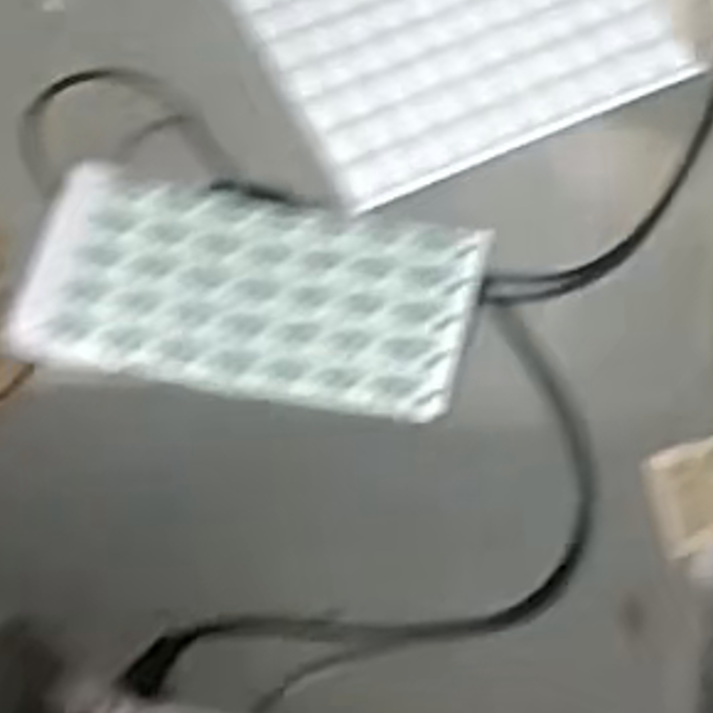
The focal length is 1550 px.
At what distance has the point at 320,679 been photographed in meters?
0.675

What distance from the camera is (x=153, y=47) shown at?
980mm

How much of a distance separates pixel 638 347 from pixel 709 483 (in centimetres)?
9.6

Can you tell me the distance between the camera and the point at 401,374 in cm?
73.9

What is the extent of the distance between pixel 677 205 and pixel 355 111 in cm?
18.7

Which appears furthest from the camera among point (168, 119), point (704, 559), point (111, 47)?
point (111, 47)

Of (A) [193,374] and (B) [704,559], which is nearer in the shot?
(B) [704,559]

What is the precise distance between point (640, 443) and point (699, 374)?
0.137 feet

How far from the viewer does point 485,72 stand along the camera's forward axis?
85.3 centimetres

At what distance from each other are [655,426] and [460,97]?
0.802ft

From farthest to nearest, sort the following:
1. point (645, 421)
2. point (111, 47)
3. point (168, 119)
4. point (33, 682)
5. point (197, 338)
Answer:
point (111, 47)
point (168, 119)
point (197, 338)
point (645, 421)
point (33, 682)

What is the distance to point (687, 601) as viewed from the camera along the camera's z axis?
621 mm

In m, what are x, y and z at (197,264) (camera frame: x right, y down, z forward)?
(-0.079, -0.046, 0.787)

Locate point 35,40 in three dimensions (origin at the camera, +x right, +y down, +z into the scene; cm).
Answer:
(-19.8, -19.6, 98.1)

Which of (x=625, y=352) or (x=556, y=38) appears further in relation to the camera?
(x=556, y=38)

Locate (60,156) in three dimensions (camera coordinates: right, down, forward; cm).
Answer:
(-15.2, -10.4, 81.7)

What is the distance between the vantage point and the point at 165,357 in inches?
29.93

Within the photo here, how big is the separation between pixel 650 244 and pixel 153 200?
257 millimetres

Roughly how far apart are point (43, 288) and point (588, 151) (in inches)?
11.59

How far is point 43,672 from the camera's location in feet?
1.729

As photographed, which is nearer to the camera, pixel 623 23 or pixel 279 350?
pixel 279 350

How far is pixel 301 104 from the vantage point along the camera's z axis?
0.849 m

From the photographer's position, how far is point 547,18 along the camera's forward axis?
2.872 feet
